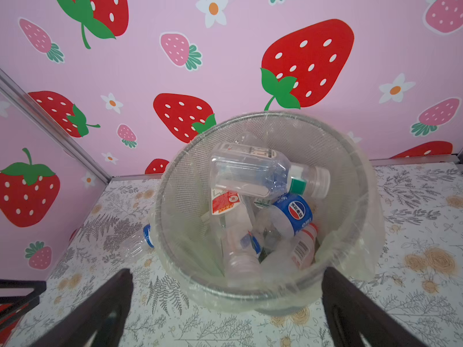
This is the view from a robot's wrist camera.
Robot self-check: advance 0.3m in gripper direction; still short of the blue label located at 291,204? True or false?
false
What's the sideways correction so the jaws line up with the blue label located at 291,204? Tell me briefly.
0.10m to the right, roughly.
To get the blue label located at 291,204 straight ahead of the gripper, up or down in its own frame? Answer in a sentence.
Shift down.
